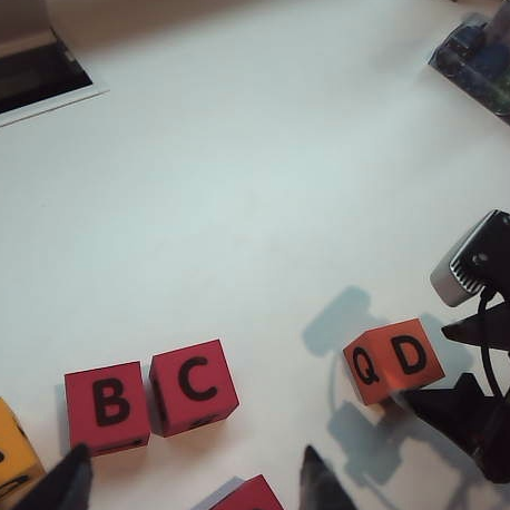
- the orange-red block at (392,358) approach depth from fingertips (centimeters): 24.9
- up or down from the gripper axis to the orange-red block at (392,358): down
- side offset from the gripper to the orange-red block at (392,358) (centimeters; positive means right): 12.3
